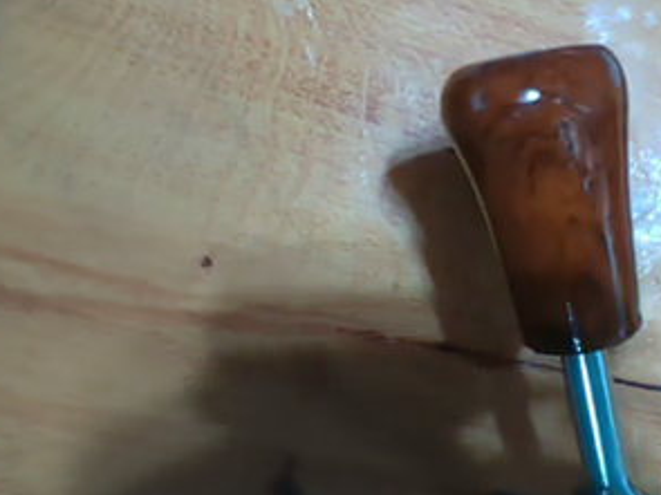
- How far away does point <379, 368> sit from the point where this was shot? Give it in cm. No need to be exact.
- 36cm.
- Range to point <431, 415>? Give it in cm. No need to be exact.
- 36cm.
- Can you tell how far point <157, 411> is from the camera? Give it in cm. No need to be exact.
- 37cm.
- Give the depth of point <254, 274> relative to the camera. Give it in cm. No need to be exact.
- 36cm.
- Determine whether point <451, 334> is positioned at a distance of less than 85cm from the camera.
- Yes.
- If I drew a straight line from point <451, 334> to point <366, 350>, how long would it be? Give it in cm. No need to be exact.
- 3cm.
